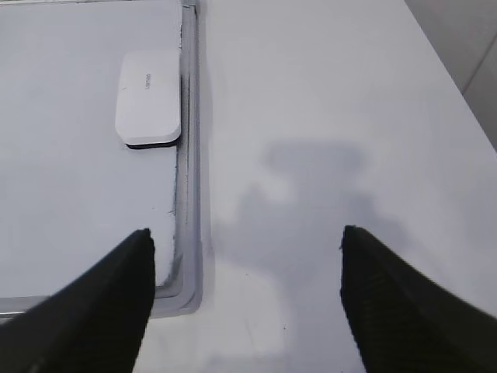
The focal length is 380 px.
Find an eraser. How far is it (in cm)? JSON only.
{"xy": [150, 98], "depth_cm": 37.7}
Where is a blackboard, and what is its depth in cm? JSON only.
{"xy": [189, 155], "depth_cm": 37.3}
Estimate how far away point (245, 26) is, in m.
0.517
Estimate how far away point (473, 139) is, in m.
0.399
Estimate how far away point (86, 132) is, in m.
0.394
